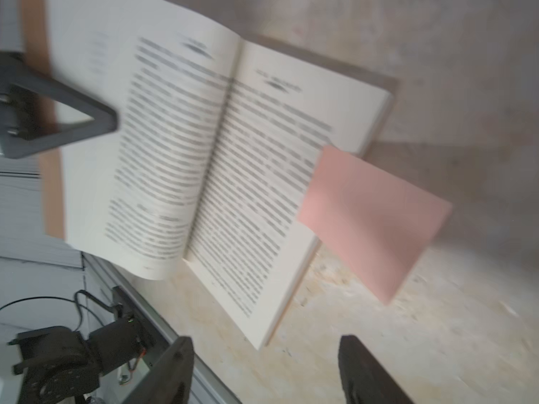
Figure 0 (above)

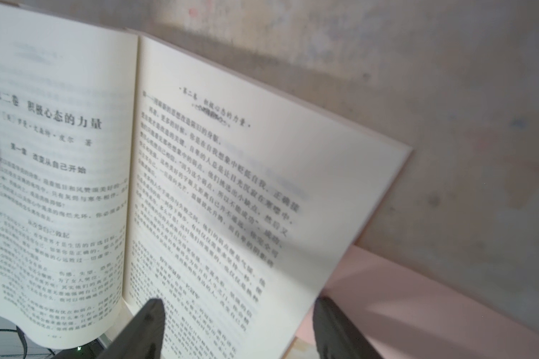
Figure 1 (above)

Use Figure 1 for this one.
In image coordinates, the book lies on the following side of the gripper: left.
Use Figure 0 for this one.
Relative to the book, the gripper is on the right.
